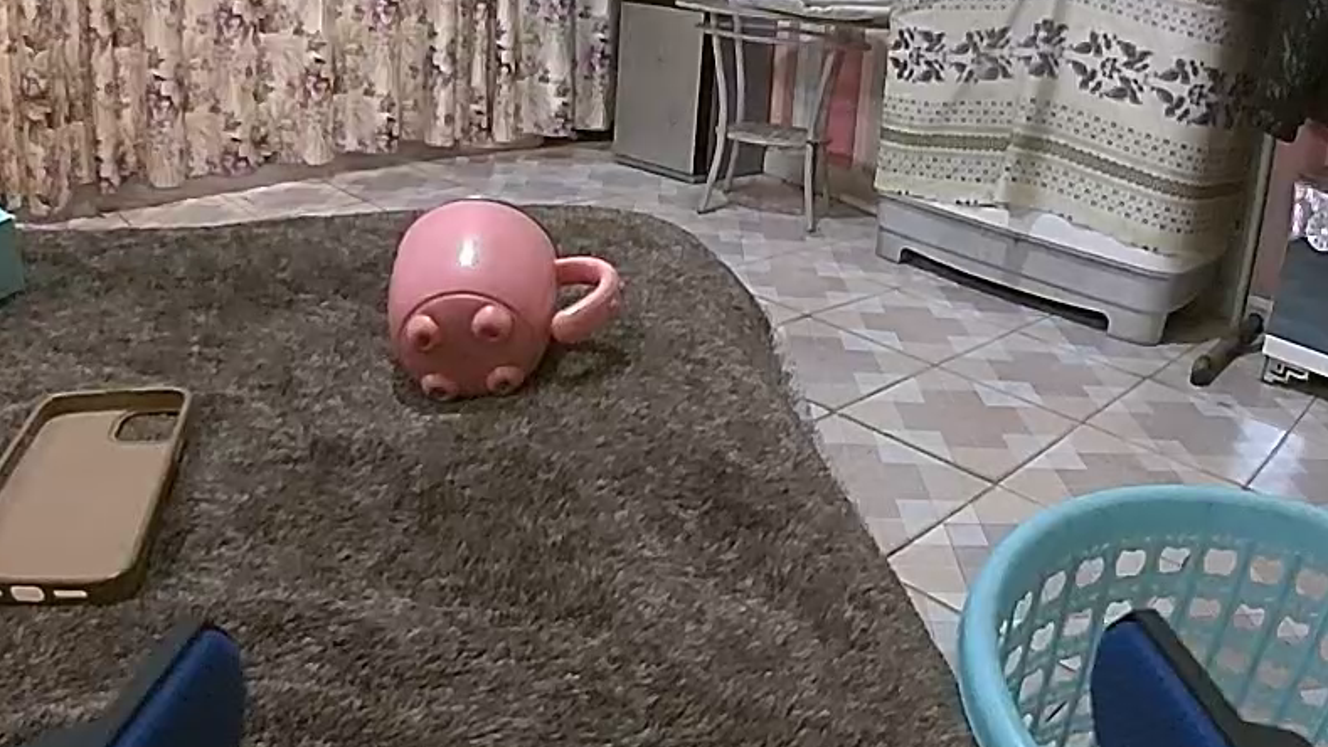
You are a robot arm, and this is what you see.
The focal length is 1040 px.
### To place the tipped pink pig mug at the light blue plastic basket at (1283, 695), which direction across the image would it travel, left or right?
right

### Which side is the brown phone case at (69, 492) on compared to the tipped pink pig mug in the image, right or left?
left

### Is the tipped pink pig mug thinner than 14 cm across? (Y/N)
Y

### To get the light blue plastic basket at (1283, 695) to the brown phone case at (69, 492), which way does it have to go in the frame: down or up?
up

### To get to the brown phone case at (69, 492), does the tipped pink pig mug need to travel up or down in the frame?
down

